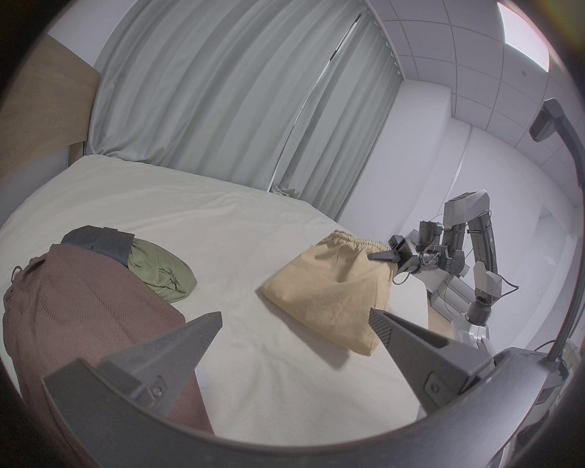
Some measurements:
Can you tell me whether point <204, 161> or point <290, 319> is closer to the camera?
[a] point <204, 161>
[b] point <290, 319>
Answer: b
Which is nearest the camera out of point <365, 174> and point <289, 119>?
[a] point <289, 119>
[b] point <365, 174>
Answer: a
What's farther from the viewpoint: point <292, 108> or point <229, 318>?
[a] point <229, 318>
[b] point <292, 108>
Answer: b
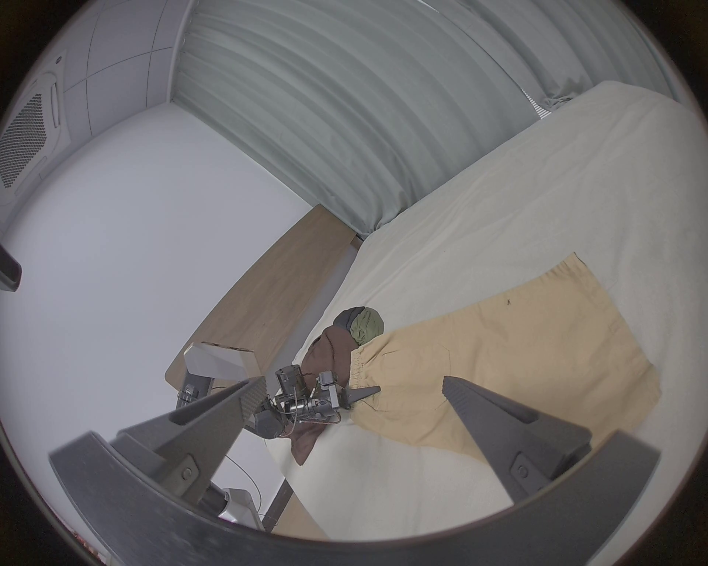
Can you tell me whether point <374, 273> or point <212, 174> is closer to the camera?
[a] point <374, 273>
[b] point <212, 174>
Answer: a
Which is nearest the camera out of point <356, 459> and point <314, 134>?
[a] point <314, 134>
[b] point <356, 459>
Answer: b
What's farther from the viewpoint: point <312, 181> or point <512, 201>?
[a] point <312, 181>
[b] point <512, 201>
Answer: a
